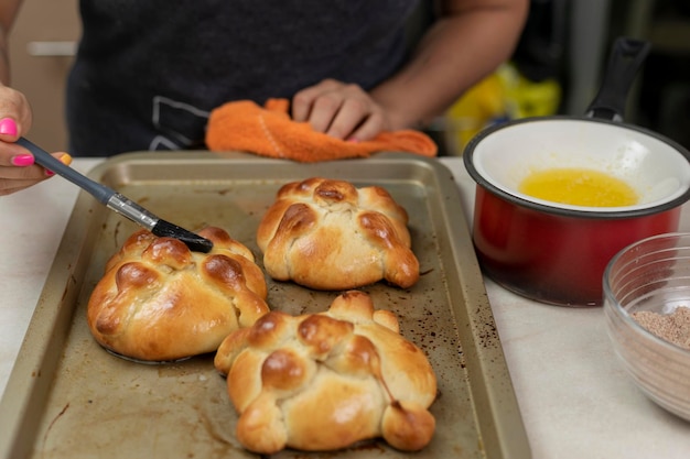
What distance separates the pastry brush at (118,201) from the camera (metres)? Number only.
0.963
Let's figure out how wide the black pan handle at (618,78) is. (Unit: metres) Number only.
0.026
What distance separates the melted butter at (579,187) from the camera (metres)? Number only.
0.986
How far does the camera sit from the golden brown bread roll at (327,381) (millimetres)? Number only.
815
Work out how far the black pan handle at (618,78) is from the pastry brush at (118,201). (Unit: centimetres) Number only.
43.4
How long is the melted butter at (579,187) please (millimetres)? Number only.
94
